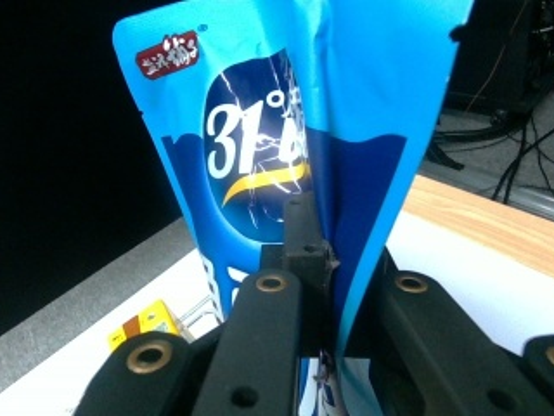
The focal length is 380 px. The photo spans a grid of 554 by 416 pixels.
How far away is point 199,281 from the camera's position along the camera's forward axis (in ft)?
1.291

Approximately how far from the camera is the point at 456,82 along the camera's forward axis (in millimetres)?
1411

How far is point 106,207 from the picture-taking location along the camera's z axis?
3.983 ft

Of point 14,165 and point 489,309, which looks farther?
point 14,165

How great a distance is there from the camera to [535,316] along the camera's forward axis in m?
0.281

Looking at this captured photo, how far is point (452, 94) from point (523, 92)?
9.38 inches

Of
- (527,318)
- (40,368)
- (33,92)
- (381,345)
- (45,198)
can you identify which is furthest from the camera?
(45,198)

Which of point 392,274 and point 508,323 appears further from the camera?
point 508,323

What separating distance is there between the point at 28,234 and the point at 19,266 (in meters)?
0.115

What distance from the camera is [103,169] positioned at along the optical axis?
114.2cm

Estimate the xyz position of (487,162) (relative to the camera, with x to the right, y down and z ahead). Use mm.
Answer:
(747, -163, 1320)

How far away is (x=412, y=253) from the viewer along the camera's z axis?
358 millimetres

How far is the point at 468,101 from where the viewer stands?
56.69 inches

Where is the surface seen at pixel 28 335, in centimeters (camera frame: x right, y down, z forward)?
(-90.2, 46.3, 136.9)

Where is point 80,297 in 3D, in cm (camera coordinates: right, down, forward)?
(-75.2, 34.2, 144.6)

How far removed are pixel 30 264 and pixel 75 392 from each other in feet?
3.241

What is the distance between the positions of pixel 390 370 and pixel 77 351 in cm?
40.8

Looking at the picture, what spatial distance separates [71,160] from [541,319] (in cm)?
113.9

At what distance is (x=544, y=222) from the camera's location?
0.363 metres

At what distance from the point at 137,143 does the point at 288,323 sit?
120.8 cm

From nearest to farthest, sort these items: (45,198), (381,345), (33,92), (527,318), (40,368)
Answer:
(381,345) → (527,318) → (40,368) → (33,92) → (45,198)

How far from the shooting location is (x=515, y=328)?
10.99 inches

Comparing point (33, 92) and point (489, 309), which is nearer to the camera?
point (489, 309)
